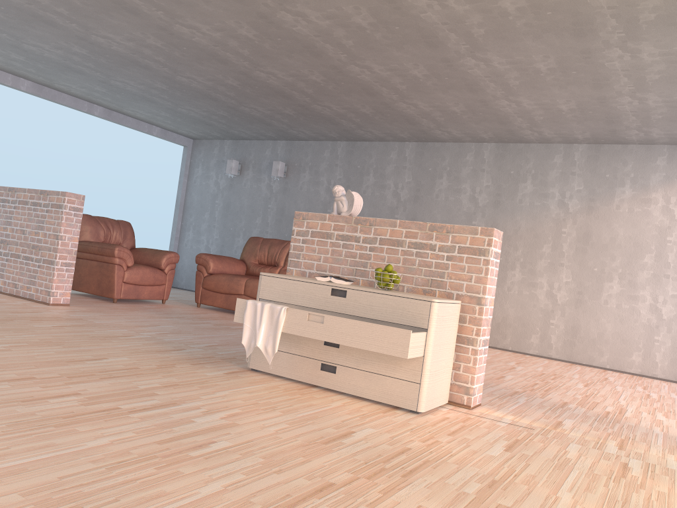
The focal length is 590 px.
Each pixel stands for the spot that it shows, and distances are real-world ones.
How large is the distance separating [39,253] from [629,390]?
17.9ft

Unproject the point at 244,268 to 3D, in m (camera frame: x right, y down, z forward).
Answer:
(-1.20, 0.19, 7.51)

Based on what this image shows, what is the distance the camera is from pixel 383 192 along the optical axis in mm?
7867

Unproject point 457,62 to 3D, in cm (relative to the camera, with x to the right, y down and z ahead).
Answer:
(96, -154, 472)

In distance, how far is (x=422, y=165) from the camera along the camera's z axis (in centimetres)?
762

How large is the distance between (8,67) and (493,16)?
5645mm

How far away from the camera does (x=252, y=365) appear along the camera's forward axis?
11.9ft

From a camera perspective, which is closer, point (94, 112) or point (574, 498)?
point (574, 498)

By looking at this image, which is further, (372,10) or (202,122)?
(202,122)

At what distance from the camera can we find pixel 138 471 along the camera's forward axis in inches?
71.3

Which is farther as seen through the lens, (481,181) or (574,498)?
(481,181)

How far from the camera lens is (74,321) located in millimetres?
4623

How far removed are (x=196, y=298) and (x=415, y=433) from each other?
15.8 feet

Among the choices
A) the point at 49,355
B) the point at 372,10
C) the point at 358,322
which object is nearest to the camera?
the point at 358,322

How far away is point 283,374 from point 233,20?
2744 millimetres

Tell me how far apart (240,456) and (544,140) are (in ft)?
18.9

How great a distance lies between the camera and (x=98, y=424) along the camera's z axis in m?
2.20

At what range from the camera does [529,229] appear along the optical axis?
687 cm

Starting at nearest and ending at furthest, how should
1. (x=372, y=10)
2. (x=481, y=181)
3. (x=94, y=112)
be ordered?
(x=372, y=10) → (x=481, y=181) → (x=94, y=112)

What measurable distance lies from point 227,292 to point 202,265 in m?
0.51

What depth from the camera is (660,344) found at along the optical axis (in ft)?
20.0

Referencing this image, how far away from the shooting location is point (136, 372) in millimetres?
3169

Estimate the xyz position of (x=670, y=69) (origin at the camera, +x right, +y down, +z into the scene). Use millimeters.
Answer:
(2433, -1349, 4295)
